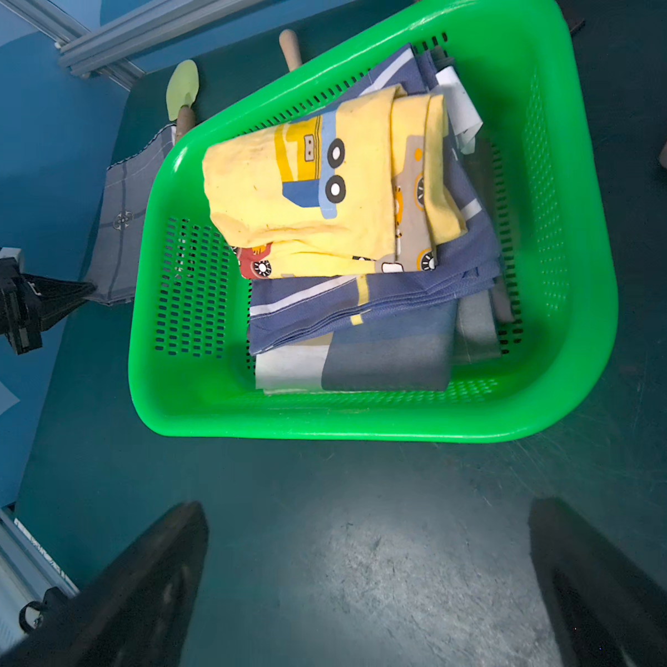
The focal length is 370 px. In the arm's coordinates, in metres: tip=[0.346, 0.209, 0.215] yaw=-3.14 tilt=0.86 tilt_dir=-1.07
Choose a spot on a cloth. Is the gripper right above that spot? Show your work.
Cloth: at (386, 355)
Spot straight below the gripper: (497, 471)
Offset right in the image ≈ -0.062 m
Offset up in the image ≈ 0.074 m
Image right, in the arm's axes = (cos(yaw), sin(yaw)) = (cos(-3.14), sin(-3.14)) = (-1.000, -0.002)
Image up, in the arm's axes = (-sin(yaw), cos(yaw)) = (0.002, -1.000)
Move = offset right × image right + offset up × image up = -0.062 × (-1.000, -0.002) + 0.074 × (0.002, -1.000) = (0.062, -0.074) m
New position = tip + move = (0.346, 0.209) + (0.062, -0.074) = (0.408, 0.135) m
Length of the move = √(0.062² + (-0.074)²) = 0.097 m
Lined up (within 0.02 m)? 0.097 ≥ 0.02, so no
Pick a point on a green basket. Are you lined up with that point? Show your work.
Green basket: at (505, 40)
Spot straight below the gripper: (497, 471)
Offset right in the image ≈ 0.040 m
Offset up in the image ≈ 0.251 m
Image right, in the arm's axes = (cos(yaw), sin(yaw)) = (cos(-3.14), sin(-3.14)) = (-1.000, -0.002)
Image up, in the arm's axes = (-sin(yaw), cos(yaw)) = (0.002, -1.000)
Move = offset right × image right + offset up × image up = 0.040 × (-1.000, -0.002) + 0.251 × (0.002, -1.000) = (-0.039, -0.251) m
New position = tip + move = (0.346, 0.209) + (-0.039, -0.251) = (0.307, -0.042) m
Length of the move = √((-0.039)² + (-0.251)²) = 0.254 m
Lined up (within 0.02 m)? 0.254 ≥ 0.02, so no
